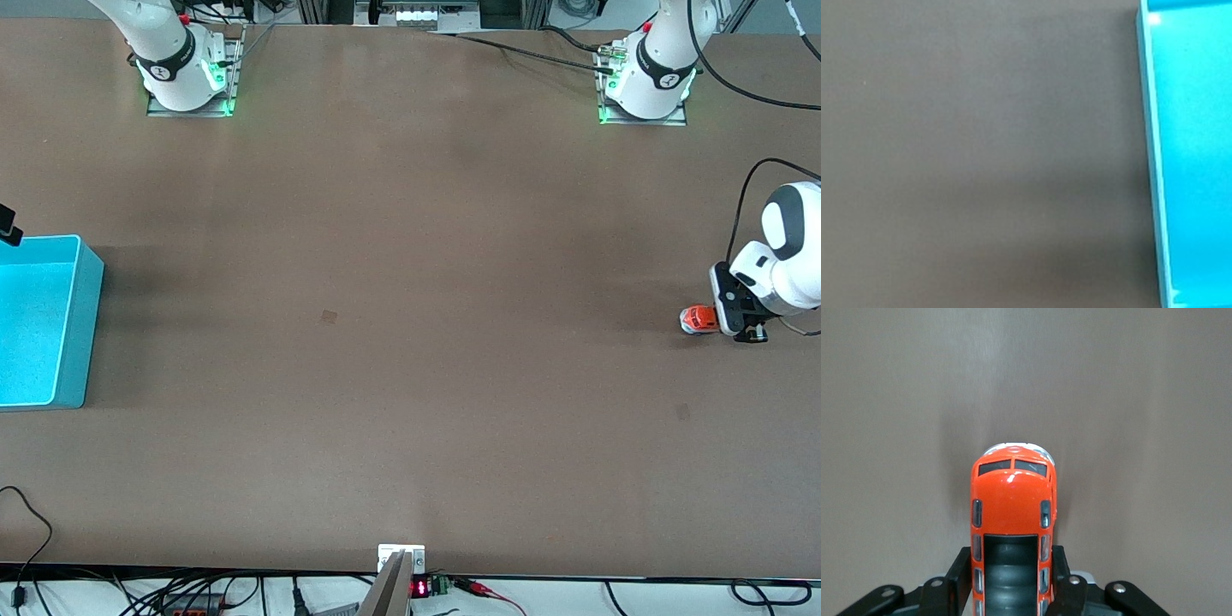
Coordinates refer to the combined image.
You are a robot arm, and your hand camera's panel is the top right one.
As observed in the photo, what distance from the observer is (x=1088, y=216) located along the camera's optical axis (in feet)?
1.855

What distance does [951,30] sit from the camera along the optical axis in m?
0.555

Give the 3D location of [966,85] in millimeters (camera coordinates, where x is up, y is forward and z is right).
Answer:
(66, 559, -58)

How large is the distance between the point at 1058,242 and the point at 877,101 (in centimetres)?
22.4

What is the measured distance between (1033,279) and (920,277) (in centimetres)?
11.4

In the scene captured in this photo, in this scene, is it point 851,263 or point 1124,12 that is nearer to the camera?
point 1124,12

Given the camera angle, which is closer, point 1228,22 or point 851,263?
point 1228,22

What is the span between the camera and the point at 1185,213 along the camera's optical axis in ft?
1.838

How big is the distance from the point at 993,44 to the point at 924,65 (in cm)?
6.9

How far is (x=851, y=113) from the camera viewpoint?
567mm

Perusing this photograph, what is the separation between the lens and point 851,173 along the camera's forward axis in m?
0.573

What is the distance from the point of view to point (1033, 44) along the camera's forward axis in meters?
0.552

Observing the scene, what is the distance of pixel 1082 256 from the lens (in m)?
0.570

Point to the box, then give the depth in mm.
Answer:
(1152, 156), 482 mm

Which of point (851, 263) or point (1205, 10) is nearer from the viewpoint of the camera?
point (1205, 10)

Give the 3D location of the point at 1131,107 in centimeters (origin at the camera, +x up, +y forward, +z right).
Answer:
(4.4, 55.3, 10.1)

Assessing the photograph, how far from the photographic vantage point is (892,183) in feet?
1.876

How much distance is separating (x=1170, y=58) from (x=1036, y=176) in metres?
0.170
